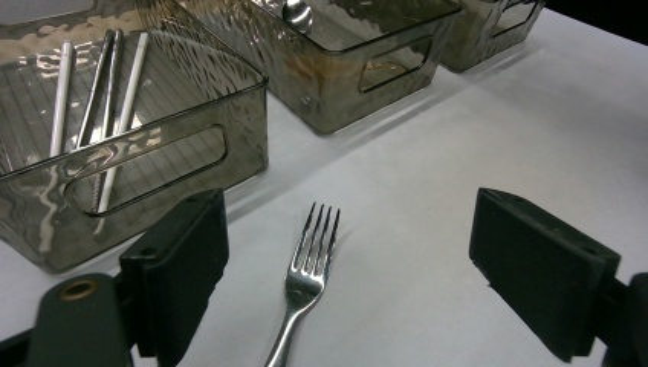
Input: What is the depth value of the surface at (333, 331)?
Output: 179 millimeters.
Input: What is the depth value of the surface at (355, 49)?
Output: 227 millimeters.
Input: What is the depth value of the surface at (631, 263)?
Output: 220 millimeters.
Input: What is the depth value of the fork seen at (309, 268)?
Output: 201 millimeters.
